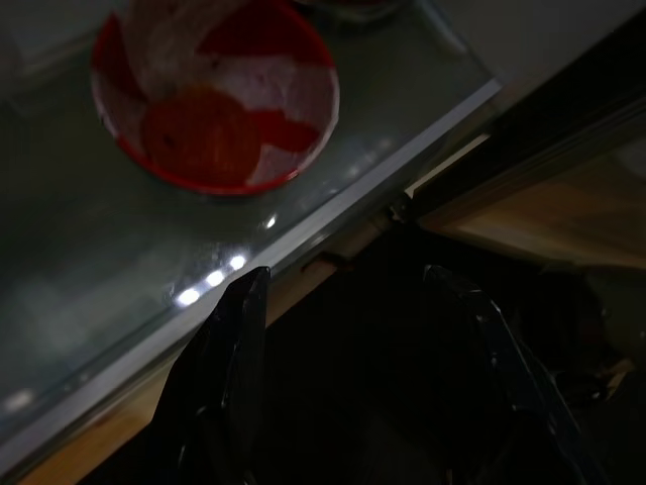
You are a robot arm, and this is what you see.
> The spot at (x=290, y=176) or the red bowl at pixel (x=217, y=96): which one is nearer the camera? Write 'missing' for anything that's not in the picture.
the spot at (x=290, y=176)
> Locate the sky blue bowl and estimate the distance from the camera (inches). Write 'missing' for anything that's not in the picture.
missing
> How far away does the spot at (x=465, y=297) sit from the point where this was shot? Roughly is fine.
3 inches
